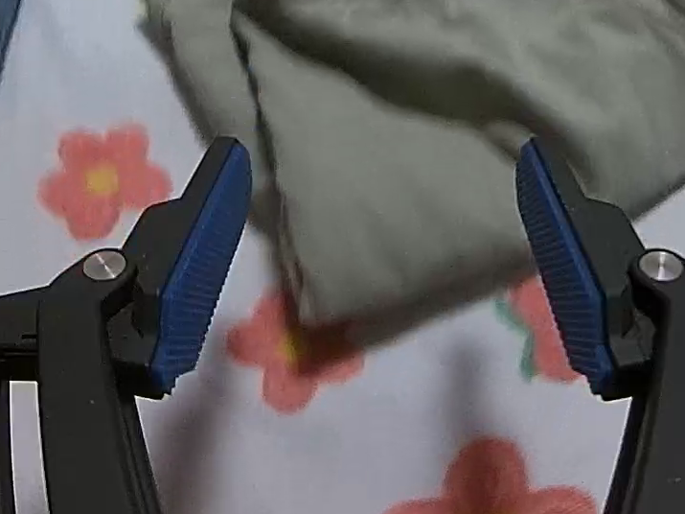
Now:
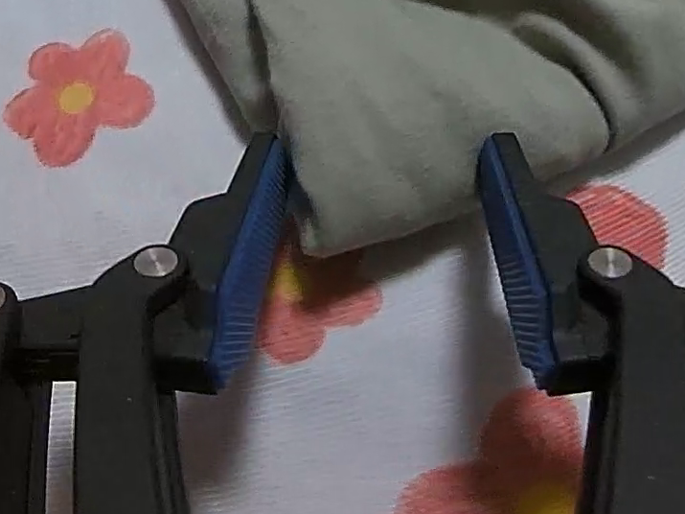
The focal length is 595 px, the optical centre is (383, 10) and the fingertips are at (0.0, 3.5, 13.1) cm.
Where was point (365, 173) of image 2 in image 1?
[354, 257]
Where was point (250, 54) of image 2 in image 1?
[258, 151]
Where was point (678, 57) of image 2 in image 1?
[630, 162]
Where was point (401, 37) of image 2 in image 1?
[388, 142]
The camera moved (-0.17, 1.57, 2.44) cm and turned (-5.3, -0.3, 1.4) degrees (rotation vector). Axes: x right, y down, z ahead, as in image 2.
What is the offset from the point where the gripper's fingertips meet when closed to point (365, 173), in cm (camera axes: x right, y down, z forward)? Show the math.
In image 1: (354, 257)
Lens distortion: too large to triangulate
Depth by eye ≈ 11.7 cm
Right of the camera = (x - centre x) · depth / focal length = (365 - 383) · 11.7 / 595 = -0.4 cm
Down from the camera = (y - centre y) · depth / focal length = (173 - 10) · 11.7 / 595 = 3.2 cm
Offset = (right, down, depth) - fingertips = (-0.4, 3.2, 11.7) - (0.0, 3.5, 13.1) = (-0.4, -0.3, -1.4) cm
Between the fingers? yes
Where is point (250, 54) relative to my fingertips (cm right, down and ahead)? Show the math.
In image 1: (258, 151)
Lens distortion: too large to triangulate
Depth by eye ≈ 14.6 cm
Right of the camera = (x - centre x) · depth / focal length = (250 - 383) · 14.6 / 595 = -3.3 cm
Down from the camera = (y - centre y) · depth / focal length = (54 - 10) · 14.6 / 595 = 1.1 cm
Offset = (right, down, depth) - fingertips = (-3.3, 1.1, 14.6) - (0.0, 3.5, 13.1) = (-3.3, -2.4, 1.5) cm
Between the fingers? no
